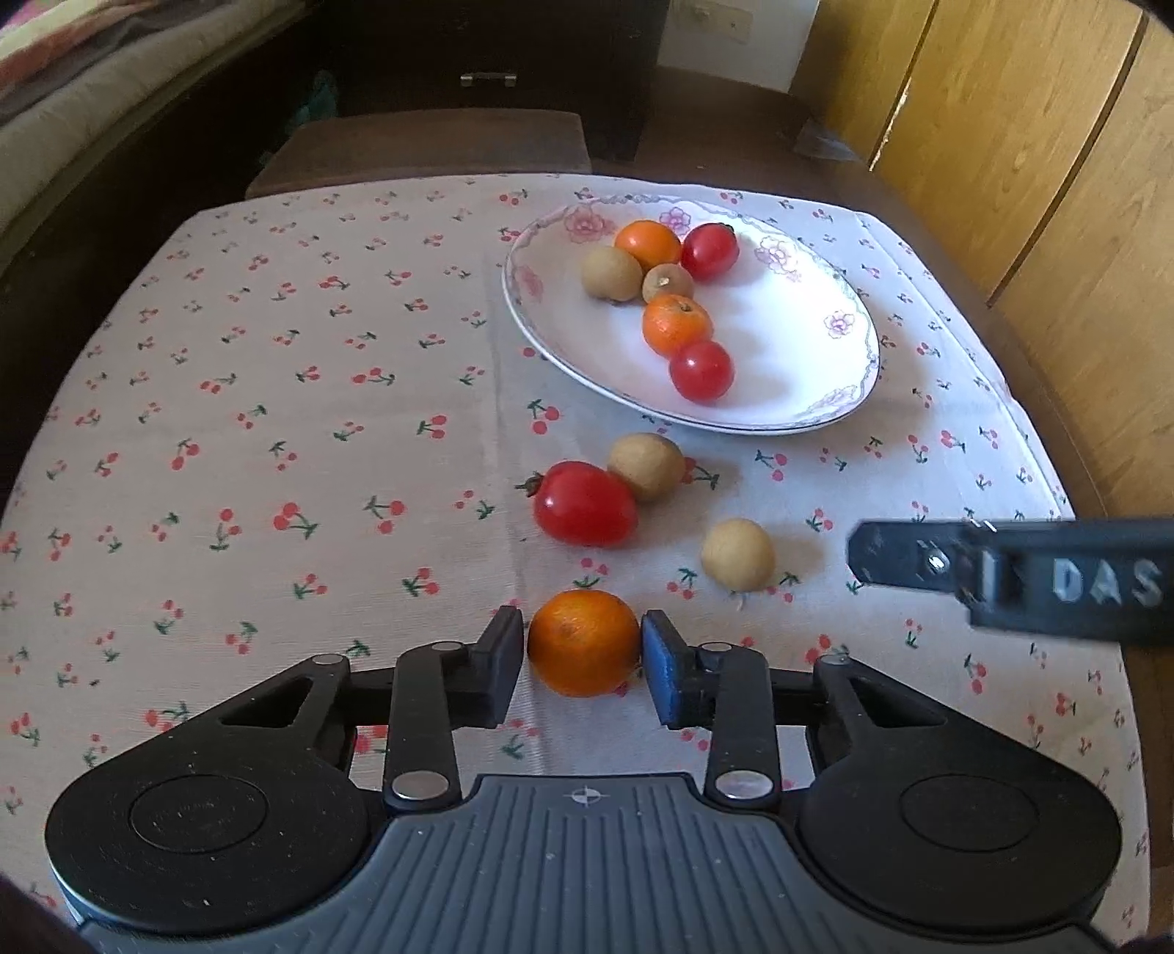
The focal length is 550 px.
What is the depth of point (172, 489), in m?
0.183
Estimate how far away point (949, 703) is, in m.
0.178
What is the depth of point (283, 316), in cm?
24.8
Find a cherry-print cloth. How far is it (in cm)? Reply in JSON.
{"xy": [279, 461], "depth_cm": 20.0}
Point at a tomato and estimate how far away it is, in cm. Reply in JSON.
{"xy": [711, 246], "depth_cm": 27.2}
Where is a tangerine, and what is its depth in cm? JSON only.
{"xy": [585, 637], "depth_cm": 14.1}
